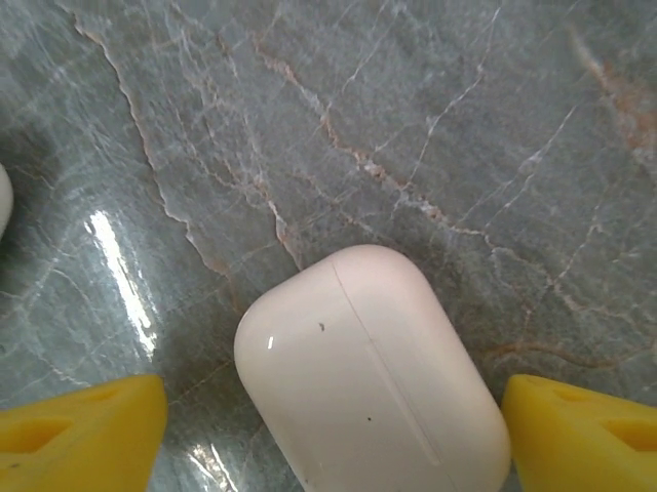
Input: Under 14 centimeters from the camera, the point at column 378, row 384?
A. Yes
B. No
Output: A
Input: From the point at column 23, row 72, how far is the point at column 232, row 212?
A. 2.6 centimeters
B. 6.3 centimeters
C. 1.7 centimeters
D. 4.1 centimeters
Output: B
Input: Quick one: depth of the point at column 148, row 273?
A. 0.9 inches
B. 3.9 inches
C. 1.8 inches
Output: B
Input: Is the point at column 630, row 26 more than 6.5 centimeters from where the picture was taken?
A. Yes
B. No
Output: A
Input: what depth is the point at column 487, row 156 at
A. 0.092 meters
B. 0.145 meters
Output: A
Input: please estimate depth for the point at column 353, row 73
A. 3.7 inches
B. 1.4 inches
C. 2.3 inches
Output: A
